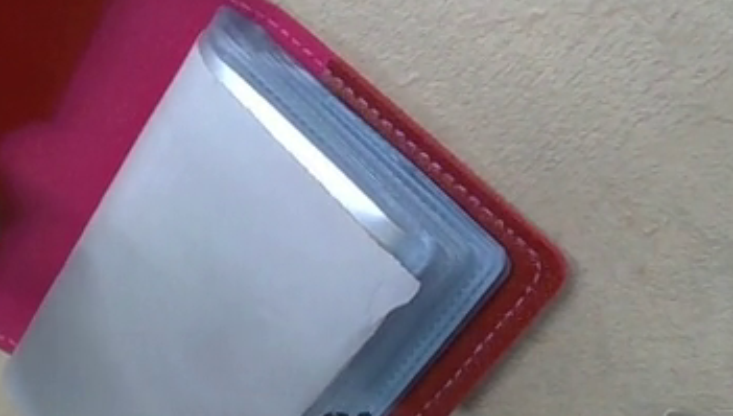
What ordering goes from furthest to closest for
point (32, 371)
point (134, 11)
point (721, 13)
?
point (32, 371), point (134, 11), point (721, 13)

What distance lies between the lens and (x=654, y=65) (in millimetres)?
146

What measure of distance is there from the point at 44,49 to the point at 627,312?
0.113 m

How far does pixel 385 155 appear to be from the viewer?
0.159 m

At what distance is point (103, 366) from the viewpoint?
0.179 m

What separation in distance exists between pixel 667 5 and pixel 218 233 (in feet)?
0.275

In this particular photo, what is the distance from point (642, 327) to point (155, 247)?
88mm

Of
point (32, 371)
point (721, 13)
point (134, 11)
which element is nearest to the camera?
point (721, 13)

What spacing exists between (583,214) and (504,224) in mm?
13

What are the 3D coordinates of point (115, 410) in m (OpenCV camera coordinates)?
(-0.050, 0.040, 0.179)

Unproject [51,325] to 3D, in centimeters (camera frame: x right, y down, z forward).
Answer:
(-6.5, 2.4, 18.6)

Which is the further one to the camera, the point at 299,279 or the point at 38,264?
the point at 38,264

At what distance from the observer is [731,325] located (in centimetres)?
14.6

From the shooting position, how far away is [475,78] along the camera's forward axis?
0.520 feet

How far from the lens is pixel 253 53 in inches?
6.41

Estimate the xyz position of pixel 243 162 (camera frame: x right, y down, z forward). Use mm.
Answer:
(-21, -8, 157)

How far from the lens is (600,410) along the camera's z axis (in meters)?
0.157

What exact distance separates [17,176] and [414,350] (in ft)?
0.280

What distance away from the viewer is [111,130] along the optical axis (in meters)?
0.175

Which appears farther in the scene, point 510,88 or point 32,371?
point 32,371

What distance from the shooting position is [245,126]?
0.510ft

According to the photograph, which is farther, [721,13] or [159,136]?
[159,136]
